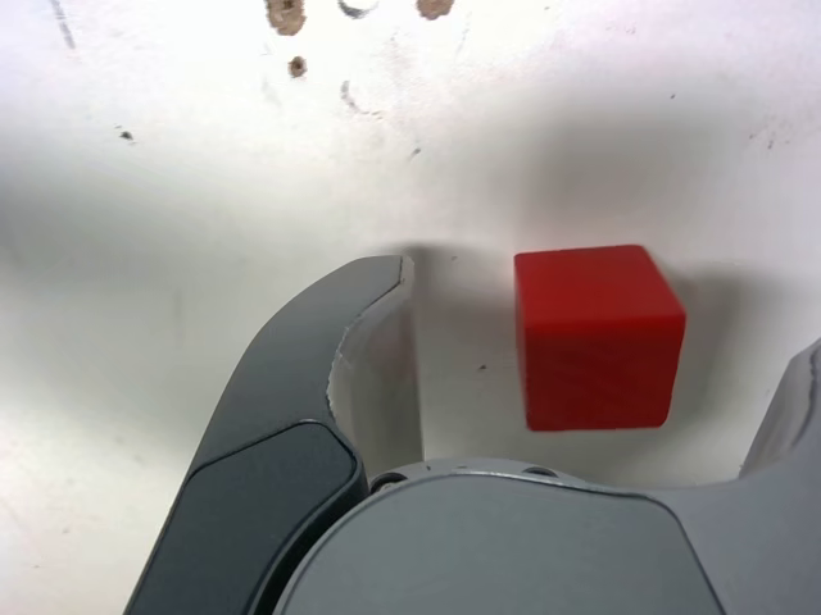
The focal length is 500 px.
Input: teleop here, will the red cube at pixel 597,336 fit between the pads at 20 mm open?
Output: no
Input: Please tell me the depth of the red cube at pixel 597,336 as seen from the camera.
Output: 126 mm
